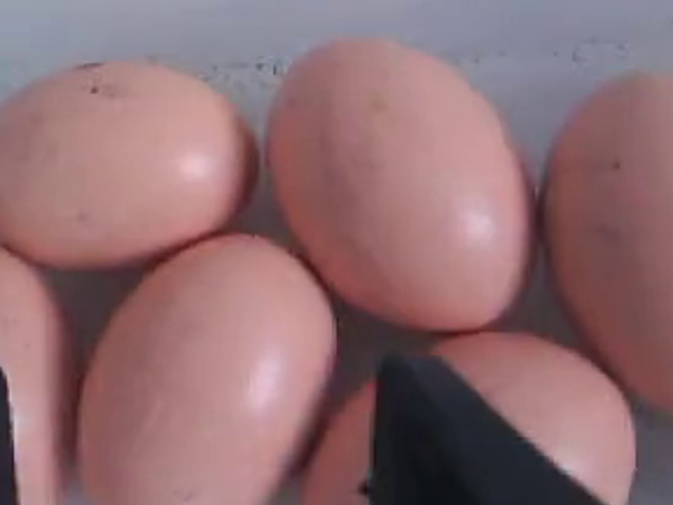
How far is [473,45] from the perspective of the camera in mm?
250

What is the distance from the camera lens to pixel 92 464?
203mm

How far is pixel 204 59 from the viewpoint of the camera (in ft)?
0.840

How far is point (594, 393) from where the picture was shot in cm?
19.7

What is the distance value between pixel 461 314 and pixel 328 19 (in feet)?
0.232

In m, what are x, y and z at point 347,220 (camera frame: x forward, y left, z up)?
(0.198, -0.002, 0.005)

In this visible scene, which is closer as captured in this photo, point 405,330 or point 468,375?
point 468,375

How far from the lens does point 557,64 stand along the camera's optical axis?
25.2cm

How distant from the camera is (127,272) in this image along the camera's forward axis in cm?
22.9

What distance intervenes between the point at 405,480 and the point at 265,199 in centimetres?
13.5

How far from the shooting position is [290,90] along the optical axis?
0.681 feet

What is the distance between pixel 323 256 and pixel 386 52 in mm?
38

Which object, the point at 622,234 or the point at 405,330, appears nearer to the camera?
the point at 622,234

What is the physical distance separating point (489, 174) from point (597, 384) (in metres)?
0.038

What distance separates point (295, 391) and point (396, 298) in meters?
0.023

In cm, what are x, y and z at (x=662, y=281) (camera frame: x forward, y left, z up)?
(19.4, -5.1, -0.4)

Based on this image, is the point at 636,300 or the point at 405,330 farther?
the point at 405,330

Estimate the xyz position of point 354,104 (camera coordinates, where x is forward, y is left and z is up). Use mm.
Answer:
(198, -3, 25)

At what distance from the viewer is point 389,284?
19.9cm

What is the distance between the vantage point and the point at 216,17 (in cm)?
23.2

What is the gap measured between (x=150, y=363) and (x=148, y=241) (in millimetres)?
26
